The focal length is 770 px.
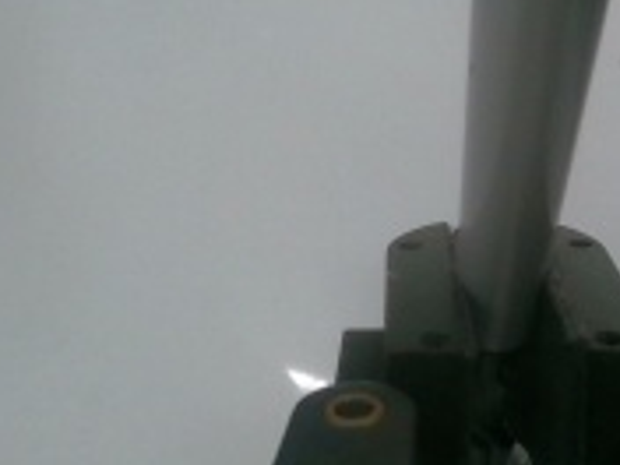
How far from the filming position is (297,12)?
0.198m

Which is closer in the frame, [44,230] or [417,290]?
[417,290]

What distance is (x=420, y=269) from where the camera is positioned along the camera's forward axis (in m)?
0.094

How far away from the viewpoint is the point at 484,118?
7.3 cm

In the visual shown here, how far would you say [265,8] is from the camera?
20.4 cm

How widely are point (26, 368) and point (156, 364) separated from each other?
36 millimetres

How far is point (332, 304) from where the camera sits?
0.509ft

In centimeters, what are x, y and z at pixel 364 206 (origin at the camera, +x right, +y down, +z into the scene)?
(1.2, -0.6, 16.3)

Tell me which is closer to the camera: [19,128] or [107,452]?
[107,452]

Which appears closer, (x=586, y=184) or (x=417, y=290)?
(x=417, y=290)

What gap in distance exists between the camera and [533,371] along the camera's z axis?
89 mm

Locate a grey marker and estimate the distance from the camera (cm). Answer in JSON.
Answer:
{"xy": [540, 54], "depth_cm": 6.5}

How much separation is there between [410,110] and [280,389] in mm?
66

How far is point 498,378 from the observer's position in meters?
0.096

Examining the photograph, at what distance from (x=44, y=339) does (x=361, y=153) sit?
85 millimetres

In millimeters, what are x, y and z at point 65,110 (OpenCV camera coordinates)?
(-65, -33, 221)

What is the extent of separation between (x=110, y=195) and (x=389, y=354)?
135 mm

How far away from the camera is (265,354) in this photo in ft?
0.516
